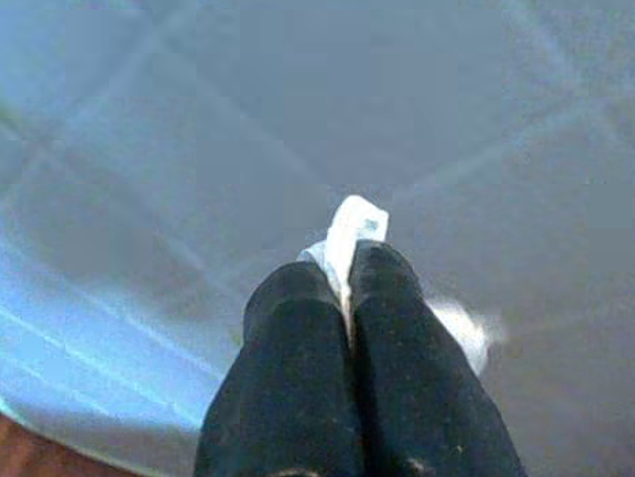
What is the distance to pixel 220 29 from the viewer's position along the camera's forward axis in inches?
7.26

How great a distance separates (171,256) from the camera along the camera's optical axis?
31.6cm

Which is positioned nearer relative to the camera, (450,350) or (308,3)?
(450,350)

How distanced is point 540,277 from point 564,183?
0.186 feet

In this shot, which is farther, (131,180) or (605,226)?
(131,180)

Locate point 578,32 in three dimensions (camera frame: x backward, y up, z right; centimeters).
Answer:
(-15.3, 5.8, 7.3)

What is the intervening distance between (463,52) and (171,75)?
4.19 inches

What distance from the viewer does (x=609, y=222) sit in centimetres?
20.3

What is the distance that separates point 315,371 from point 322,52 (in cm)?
14.2

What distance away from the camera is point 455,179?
208mm

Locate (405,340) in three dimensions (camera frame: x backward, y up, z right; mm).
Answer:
(-66, -12, 11)

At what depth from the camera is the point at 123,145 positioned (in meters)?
0.248

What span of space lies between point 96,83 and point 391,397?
0.669 ft

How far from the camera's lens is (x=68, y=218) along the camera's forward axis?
1.035 ft

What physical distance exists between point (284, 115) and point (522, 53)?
8.6 centimetres

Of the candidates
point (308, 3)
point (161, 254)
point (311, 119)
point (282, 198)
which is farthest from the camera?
point (161, 254)

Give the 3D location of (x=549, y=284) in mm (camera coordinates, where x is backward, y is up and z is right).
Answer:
(-240, -20, 102)

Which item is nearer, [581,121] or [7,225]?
[581,121]

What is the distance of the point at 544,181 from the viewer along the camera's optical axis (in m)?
0.197

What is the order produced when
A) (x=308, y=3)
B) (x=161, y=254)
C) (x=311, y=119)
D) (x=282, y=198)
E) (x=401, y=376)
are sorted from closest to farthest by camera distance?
(x=401, y=376), (x=308, y=3), (x=311, y=119), (x=282, y=198), (x=161, y=254)

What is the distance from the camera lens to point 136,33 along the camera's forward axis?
196 millimetres

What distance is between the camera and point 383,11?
16.4 centimetres
